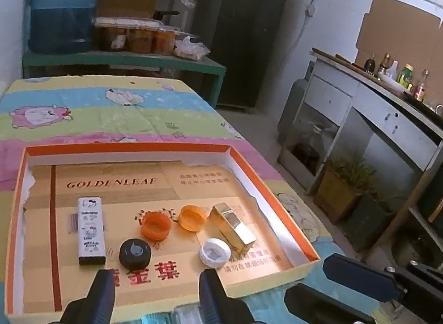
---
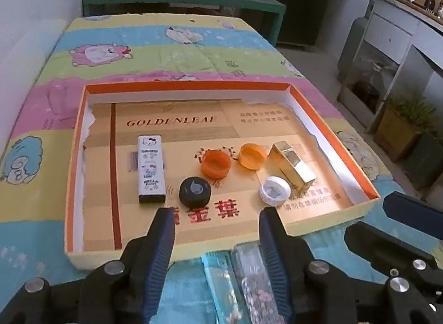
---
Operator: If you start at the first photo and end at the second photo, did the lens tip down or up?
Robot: Down
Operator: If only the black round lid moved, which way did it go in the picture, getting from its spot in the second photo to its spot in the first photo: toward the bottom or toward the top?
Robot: Toward the bottom
